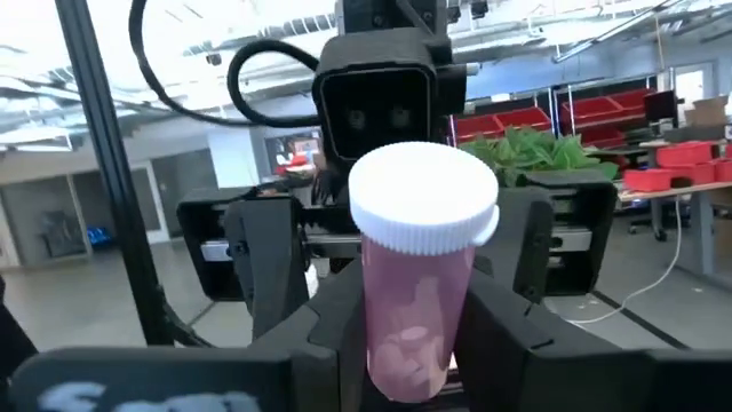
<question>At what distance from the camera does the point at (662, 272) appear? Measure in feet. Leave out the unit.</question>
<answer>9.6</answer>
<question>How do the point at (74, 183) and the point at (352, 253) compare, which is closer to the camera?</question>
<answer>point at (352, 253)</answer>
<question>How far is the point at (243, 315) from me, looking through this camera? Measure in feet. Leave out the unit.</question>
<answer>11.3</answer>
